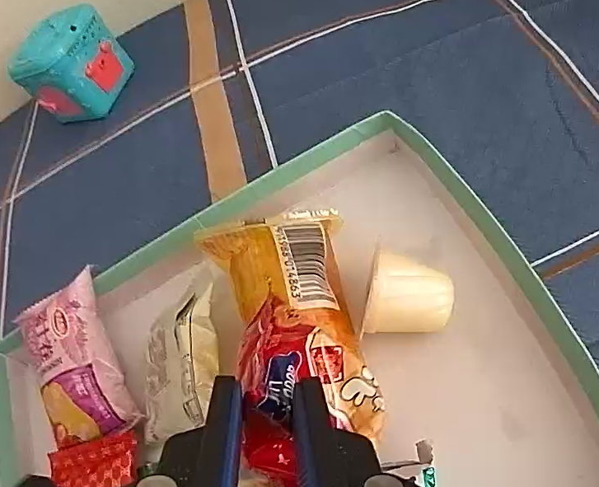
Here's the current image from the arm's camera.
[INFO] range to the pink packet at pixel column 75, row 361: 240 millimeters.
[INFO] range to the orange packet at pixel column 289, row 278: 211 millimeters.
[INFO] range to the green-rimmed white tray at pixel column 512, row 363: 205 millimeters.
[INFO] range to the small red packet at pixel column 273, row 369: 132 millimeters.
[INFO] range to the pudding cup at pixel column 412, row 294: 207 millimeters.
[INFO] range to the point at column 514, row 58: 289 millimeters.
[INFO] lens-to-teal box at pixel column 75, row 63 distance: 373 millimeters.
[INFO] the point at column 38, row 312 range from camera: 261 millimeters.
